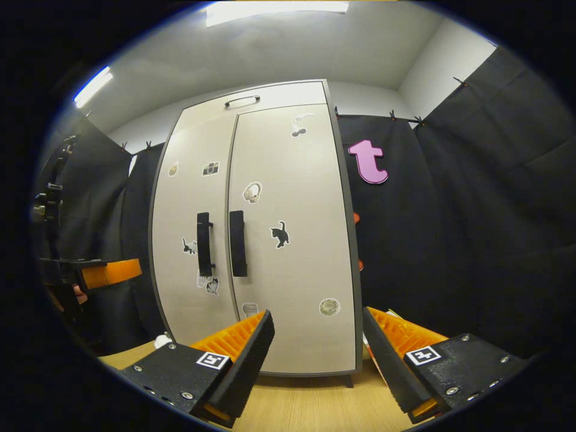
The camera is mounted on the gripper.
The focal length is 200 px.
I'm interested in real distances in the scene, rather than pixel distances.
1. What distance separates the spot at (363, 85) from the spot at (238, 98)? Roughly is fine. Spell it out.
one hundred eighty-nine centimetres
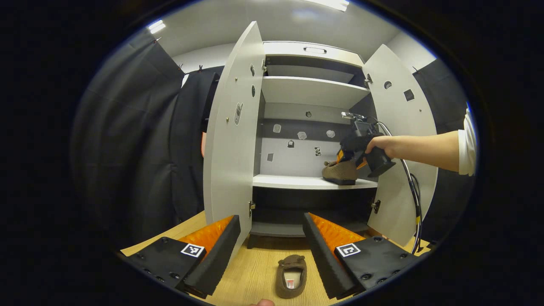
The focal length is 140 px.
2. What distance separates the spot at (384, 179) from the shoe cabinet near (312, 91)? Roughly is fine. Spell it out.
fifty-two centimetres
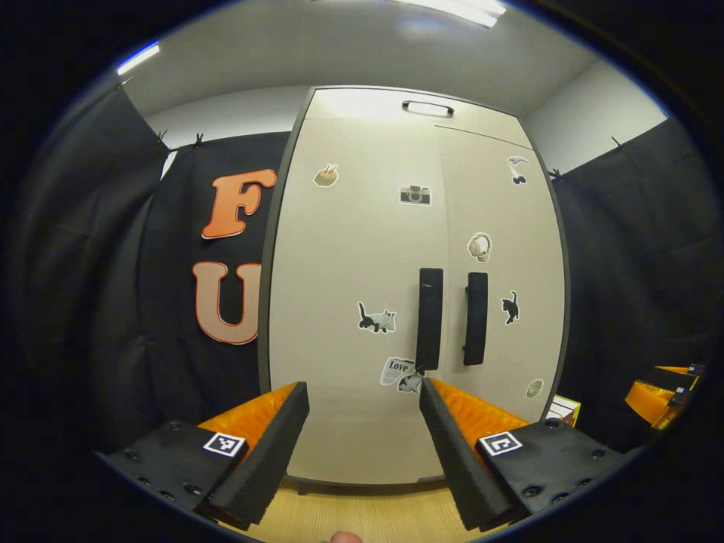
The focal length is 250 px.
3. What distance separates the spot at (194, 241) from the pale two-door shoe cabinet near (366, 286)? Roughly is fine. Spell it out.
eighty-one centimetres
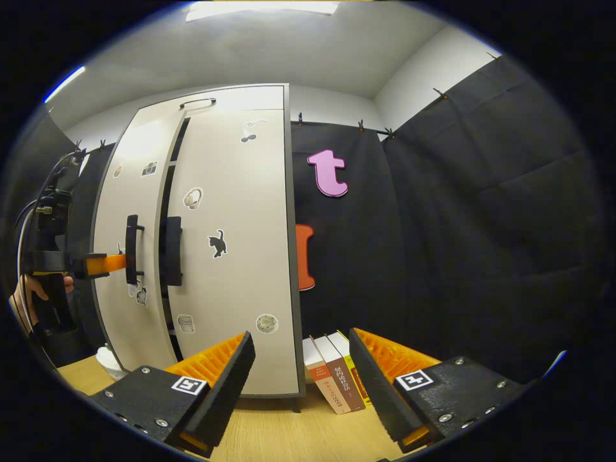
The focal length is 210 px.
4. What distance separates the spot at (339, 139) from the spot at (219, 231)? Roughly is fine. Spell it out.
ninety-five centimetres
